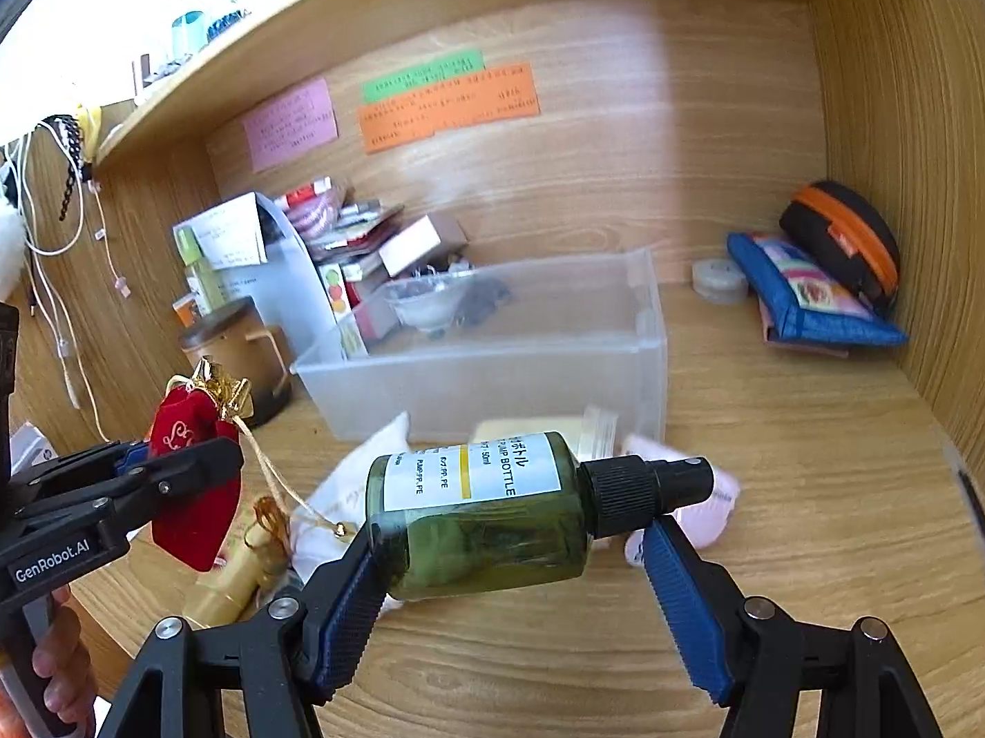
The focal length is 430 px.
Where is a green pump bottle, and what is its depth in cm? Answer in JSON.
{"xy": [496, 513], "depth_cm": 9.4}
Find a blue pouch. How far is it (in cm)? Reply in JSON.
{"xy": [810, 307], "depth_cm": 25.9}
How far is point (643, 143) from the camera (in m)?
0.366
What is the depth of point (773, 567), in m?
0.172
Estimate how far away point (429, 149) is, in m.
0.405
